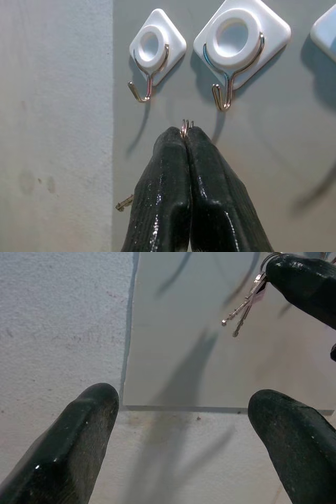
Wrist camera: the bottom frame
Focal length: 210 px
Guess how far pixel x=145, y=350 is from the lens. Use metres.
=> 0.17 m
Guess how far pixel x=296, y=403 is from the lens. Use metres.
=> 0.08 m
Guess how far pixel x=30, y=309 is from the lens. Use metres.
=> 0.14 m
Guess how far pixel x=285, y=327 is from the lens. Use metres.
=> 0.21 m
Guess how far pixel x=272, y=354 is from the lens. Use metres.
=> 0.22 m
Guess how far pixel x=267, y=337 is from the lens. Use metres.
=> 0.21 m
